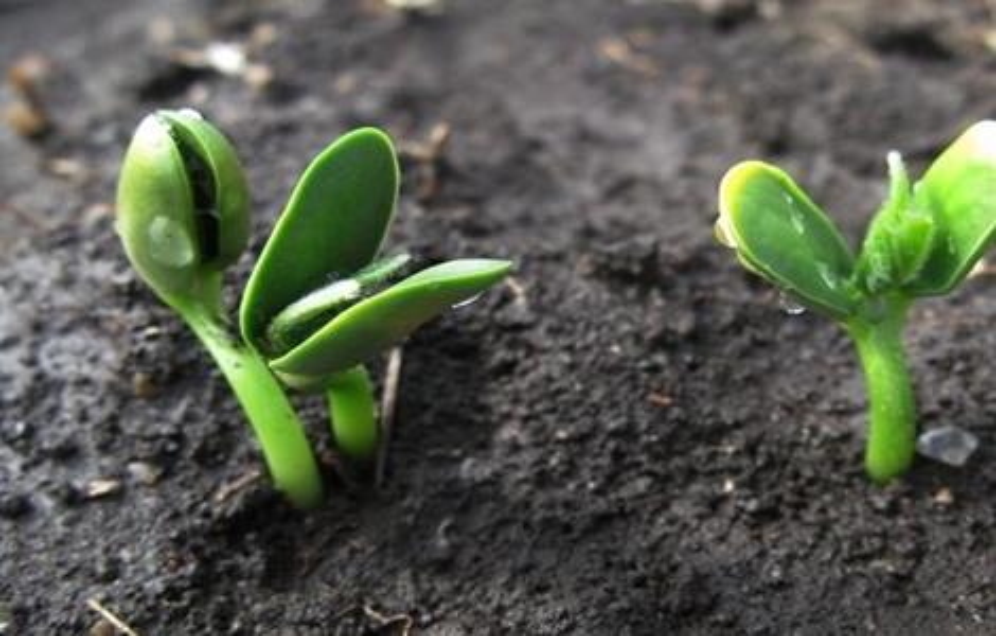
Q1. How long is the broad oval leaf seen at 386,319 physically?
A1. 2.6 cm

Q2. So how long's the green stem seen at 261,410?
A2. 2.6 cm

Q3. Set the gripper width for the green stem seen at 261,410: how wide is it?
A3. 0.5 cm

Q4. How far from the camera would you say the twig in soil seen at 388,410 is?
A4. 24.5 cm

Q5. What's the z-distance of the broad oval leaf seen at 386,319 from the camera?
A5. 20.2 cm

